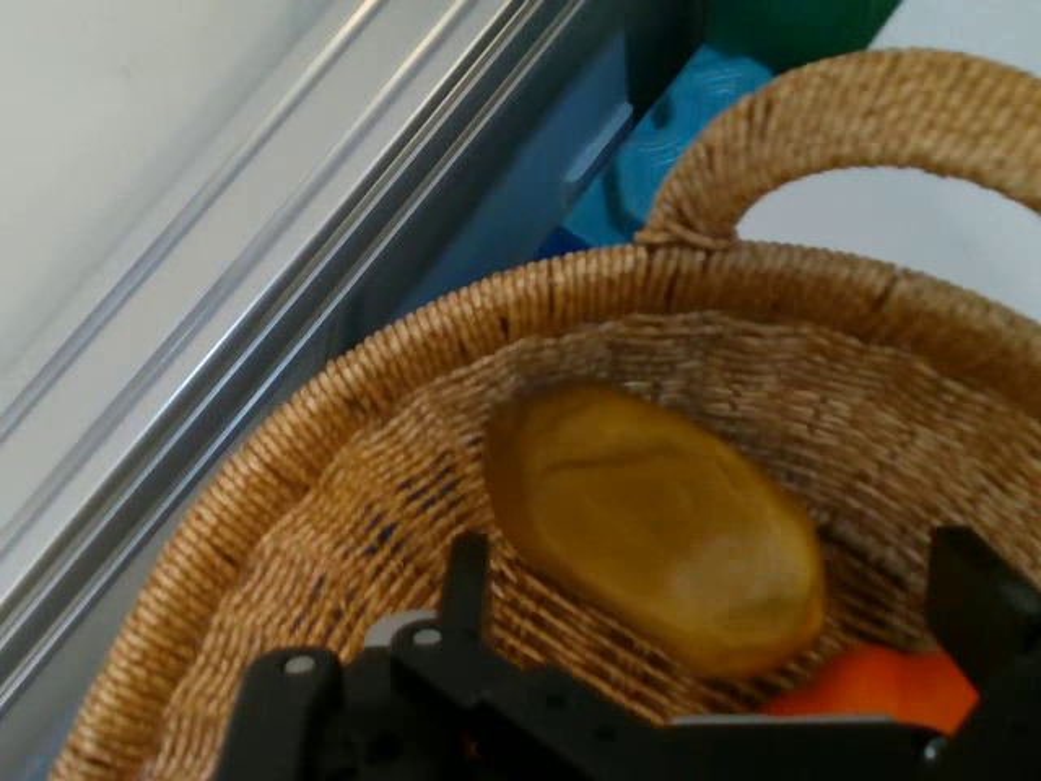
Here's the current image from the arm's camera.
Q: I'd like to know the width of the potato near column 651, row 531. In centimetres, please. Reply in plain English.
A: I'd put it at 4.7 cm.
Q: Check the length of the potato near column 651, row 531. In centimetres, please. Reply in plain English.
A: About 9.1 cm, I think.
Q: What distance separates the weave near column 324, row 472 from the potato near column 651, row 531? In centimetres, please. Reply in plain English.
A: It comes to 8.0 cm.
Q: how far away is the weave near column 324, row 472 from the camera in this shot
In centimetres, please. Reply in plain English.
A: 23.8 cm, roughly.
